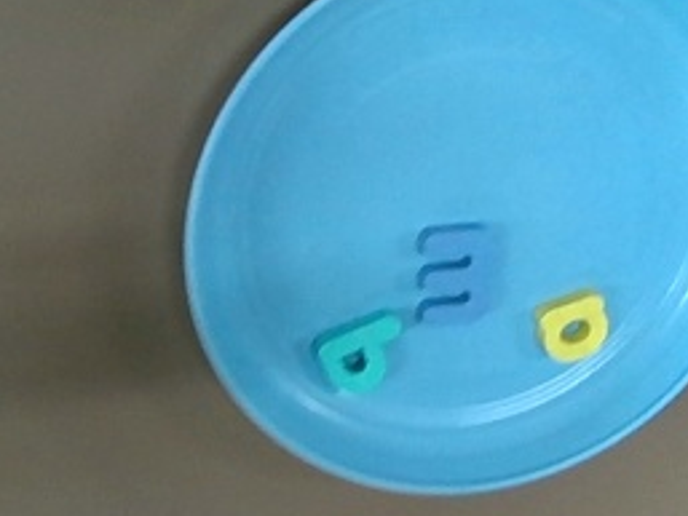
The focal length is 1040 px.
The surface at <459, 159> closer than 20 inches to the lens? Yep.
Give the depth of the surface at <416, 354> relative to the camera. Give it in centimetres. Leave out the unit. 38.0
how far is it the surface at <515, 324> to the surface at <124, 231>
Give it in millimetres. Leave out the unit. 145
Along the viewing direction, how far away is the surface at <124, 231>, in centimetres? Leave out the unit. 34.5
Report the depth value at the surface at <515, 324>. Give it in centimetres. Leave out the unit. 38.4
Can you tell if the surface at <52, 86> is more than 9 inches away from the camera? Yep.
